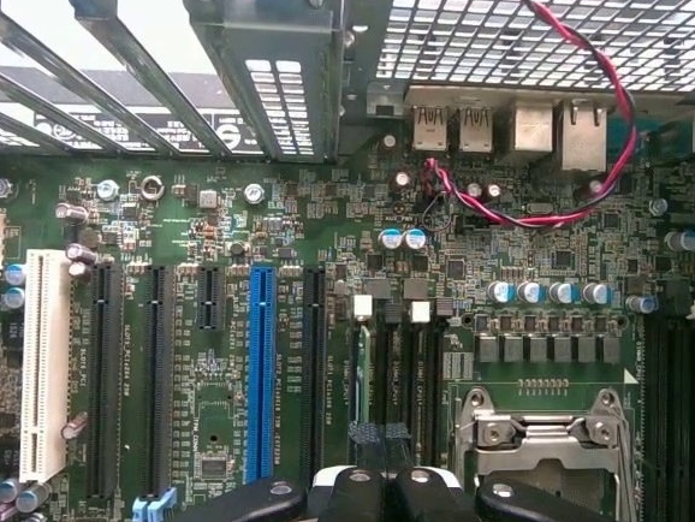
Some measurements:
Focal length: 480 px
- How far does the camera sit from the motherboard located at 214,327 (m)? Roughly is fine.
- 0.19 m.
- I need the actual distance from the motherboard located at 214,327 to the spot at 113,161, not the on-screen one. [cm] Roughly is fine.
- 8 cm.
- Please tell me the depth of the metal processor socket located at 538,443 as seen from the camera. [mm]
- 189 mm.
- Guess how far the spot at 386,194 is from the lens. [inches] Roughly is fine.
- 8 in.
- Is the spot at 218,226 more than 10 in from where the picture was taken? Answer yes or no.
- No.
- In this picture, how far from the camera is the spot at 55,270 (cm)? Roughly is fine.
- 18 cm.
